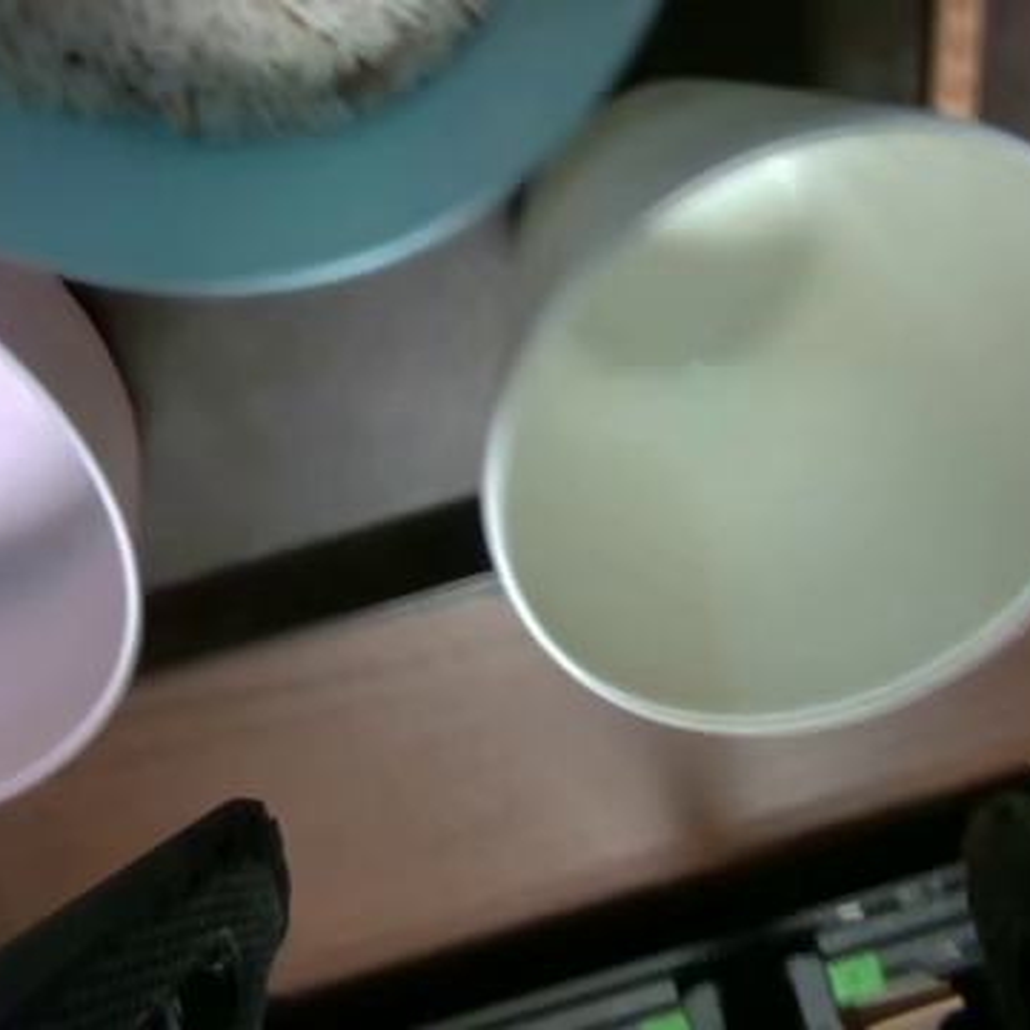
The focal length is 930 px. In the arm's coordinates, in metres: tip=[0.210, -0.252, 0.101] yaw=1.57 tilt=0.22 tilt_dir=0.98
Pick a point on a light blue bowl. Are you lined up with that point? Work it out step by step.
Light blue bowl: at (138, 210)
Going straight down, the gripper lands at: (579, 697)
Error right in the picture ≈ -0.051 m
Error up in the picture ≈ 0.047 m
Picture right, in the arm's axes = (cos(yaw), sin(yaw)) = (cos(1.57), sin(1.57)) = (0.001, 1.000)
Picture up, in the arm's axes = (-sin(yaw), cos(yaw)) = (-1.000, 0.001)
Move = error right × picture right + error up × picture up = -0.051 × (0.001, 1.000) + 0.047 × (-1.000, 0.001) = (-0.047, -0.051) m
Goal = tip + move = (0.210, -0.252) + (-0.047, -0.051) = (0.163, -0.303) m
Length of the move = √((-0.047)² + (-0.051)²) = 0.069 m
Lined up (within 0.02 m)? 0.069 ≥ 0.02, so no
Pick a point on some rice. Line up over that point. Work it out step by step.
Rice: at (227, 67)
Going straight down, the gripper lands at: (579, 697)
Error right in the picture ≈ -0.040 m
Error up in the picture ≈ 0.062 m
Picture right, in the arm's axes = (cos(yaw), sin(yaw)) = (cos(1.57), sin(1.57)) = (0.001, 1.000)
Picture up, in the arm's axes = (-sin(yaw), cos(yaw)) = (-1.000, 0.001)
Move = error right × picture right + error up × picture up = -0.040 × (0.001, 1.000) + 0.062 × (-1.000, 0.001) = (-0.062, -0.040) m
Goal = tip + move = (0.210, -0.252) + (-0.062, -0.040) = (0.148, -0.292) m
Length of the move = √((-0.062)² + (-0.040)²) = 0.074 m
Lined up already (within 0.02 m)? 0.074 ≥ 0.02, so no
